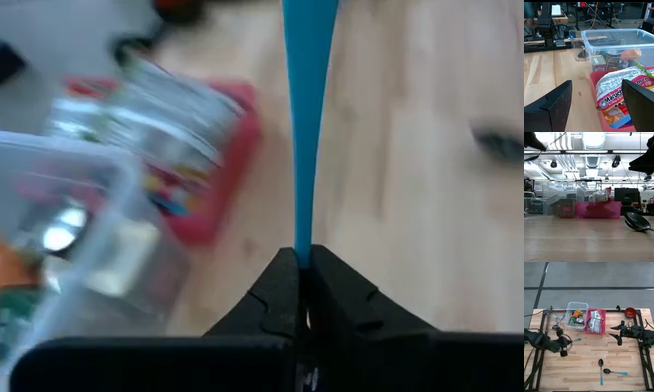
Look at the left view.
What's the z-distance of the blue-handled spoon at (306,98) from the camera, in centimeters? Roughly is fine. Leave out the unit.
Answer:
9
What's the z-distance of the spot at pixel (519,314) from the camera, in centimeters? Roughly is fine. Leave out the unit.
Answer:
26
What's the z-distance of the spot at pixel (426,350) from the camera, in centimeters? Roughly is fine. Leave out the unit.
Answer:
4
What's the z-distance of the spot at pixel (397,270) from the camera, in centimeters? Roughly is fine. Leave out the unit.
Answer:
30
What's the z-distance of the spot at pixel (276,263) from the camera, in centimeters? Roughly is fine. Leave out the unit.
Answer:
9
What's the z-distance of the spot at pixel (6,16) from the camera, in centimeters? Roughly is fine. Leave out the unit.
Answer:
307
